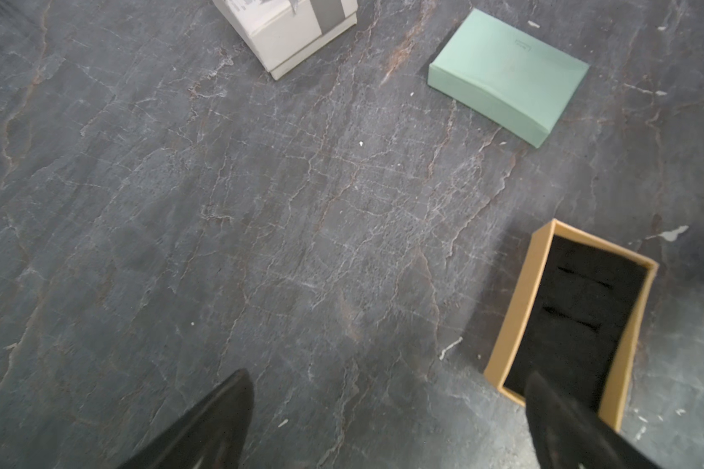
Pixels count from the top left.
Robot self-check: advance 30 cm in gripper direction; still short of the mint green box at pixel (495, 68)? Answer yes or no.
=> No.
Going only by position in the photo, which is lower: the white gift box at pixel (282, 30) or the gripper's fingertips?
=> The gripper's fingertips are lower in the photo.
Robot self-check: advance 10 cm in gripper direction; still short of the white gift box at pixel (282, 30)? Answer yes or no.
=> Yes.
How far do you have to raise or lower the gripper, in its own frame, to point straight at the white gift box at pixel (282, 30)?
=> In the gripper frame, the vertical correction needed to align with the white gift box at pixel (282, 30) is 10.6 cm up.
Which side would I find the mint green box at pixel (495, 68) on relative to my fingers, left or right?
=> Right for the mint green box at pixel (495, 68).
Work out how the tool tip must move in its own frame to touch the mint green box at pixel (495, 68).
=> The gripper should go 6.3 cm to the right, 8.6 cm up and 12.8 cm forward.
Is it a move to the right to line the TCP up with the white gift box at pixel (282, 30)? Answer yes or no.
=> No.
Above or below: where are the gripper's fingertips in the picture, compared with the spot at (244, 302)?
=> The gripper's fingertips appear below the spot at (244, 302) in the picture.
